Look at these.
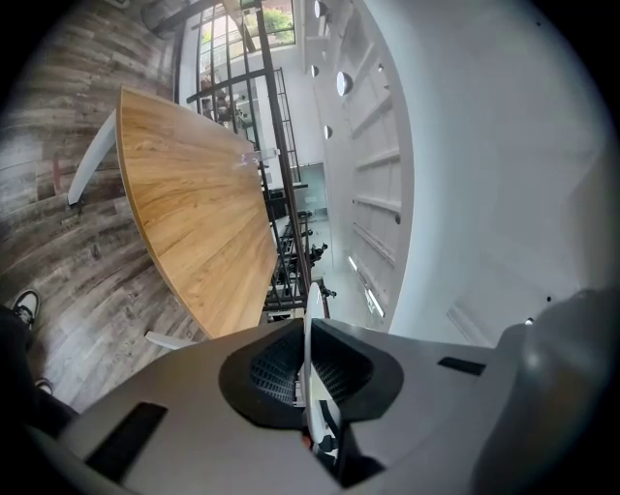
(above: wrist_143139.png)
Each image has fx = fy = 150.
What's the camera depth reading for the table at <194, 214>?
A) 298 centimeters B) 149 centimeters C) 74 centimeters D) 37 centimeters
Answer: D)
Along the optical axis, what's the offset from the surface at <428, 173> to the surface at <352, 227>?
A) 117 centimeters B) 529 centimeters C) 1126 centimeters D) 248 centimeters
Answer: B)
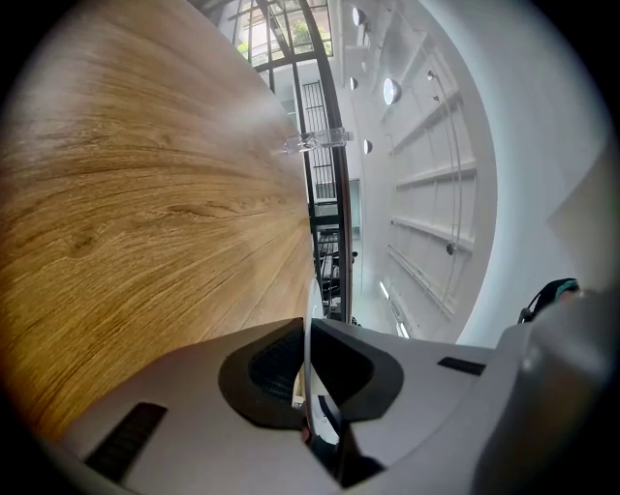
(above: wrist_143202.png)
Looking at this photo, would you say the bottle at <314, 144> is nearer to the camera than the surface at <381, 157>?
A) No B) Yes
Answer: B)
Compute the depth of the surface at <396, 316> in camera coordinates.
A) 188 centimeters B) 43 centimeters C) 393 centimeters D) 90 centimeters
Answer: C)
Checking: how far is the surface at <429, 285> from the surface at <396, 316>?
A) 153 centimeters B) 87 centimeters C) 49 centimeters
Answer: A)
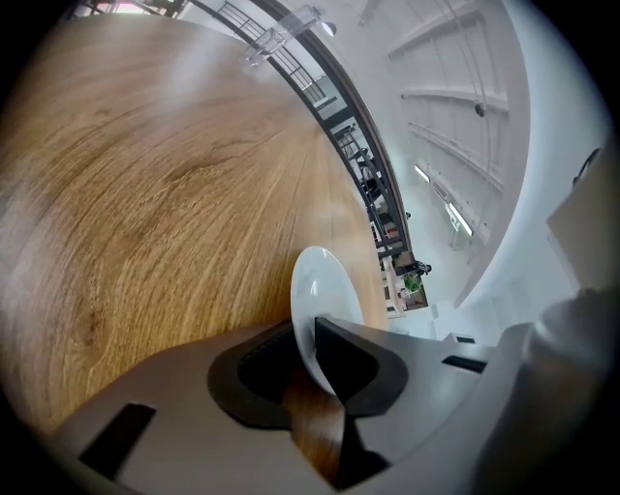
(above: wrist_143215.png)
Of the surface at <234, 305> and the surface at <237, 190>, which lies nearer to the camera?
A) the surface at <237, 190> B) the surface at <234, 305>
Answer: B)
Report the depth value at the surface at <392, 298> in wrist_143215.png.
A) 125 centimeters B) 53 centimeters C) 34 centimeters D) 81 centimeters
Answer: A)
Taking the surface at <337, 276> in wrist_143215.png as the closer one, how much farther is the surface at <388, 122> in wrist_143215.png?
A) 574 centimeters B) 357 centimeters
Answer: B)
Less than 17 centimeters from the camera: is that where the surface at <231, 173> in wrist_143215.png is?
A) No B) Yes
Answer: B)
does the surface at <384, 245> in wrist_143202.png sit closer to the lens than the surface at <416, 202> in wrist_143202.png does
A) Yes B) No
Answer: B)
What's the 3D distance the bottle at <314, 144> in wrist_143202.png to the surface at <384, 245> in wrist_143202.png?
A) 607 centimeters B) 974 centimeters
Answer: A)
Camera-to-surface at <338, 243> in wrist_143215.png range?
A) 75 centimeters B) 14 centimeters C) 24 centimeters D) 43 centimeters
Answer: C)
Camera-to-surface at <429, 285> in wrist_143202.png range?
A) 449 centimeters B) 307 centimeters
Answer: B)
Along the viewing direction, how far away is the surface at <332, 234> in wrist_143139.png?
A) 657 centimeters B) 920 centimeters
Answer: A)
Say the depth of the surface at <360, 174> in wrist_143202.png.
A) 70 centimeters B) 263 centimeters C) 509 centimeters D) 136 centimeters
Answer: C)
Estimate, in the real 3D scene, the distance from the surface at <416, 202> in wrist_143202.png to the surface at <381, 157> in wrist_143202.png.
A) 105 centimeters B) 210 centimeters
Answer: B)
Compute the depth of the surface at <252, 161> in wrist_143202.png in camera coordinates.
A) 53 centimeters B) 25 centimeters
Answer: B)
